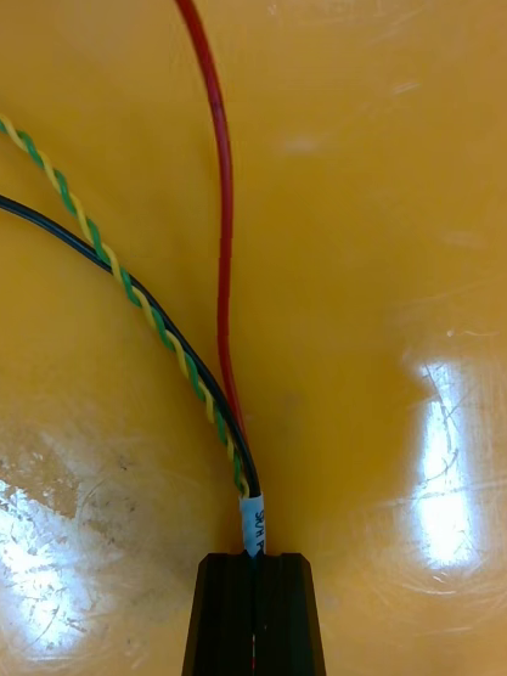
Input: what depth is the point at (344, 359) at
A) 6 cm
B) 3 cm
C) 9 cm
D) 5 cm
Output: C
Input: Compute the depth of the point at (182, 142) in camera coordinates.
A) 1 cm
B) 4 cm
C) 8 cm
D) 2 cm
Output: C
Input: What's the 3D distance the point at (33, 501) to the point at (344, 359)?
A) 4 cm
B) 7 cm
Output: B
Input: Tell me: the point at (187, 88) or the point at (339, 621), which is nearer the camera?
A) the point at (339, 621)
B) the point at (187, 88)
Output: B
